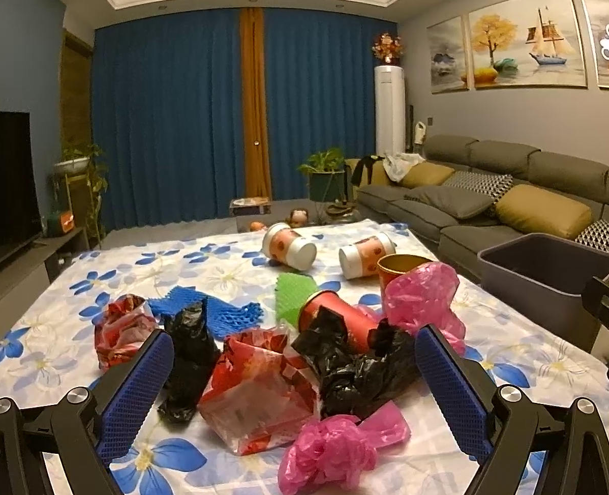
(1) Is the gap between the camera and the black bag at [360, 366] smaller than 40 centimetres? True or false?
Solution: True.
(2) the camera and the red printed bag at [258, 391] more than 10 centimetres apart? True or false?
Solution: True.
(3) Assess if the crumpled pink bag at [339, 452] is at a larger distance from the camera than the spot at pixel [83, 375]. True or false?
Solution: False.
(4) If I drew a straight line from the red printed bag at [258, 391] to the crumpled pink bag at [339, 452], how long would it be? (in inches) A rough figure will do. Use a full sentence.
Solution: Measured point to point, the red printed bag at [258, 391] and the crumpled pink bag at [339, 452] are 3 inches apart.
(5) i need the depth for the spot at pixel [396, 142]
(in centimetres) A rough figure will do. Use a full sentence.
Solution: Looking through the camera, the spot at pixel [396, 142] is about 320 centimetres away.
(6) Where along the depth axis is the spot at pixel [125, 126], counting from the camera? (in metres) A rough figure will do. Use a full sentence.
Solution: The spot at pixel [125, 126] appears at a camera distance of 2.71 metres.
